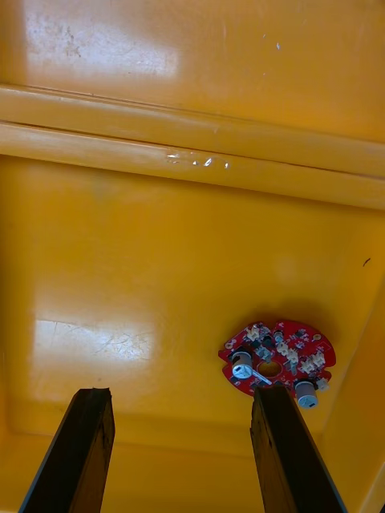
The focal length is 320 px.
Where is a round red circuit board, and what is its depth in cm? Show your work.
Pixel: (292, 353)
Edge pixels: (222, 358), (335, 358)
Apparent span = 335 - 222 = 113 px
True span ≈ 9.1 cm
Depth = focal length * true span / apparent span = 320 * 9.1 / 113 = 25.8 cm
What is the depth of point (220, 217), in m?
0.229
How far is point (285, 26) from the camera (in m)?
0.188
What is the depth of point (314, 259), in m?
0.239
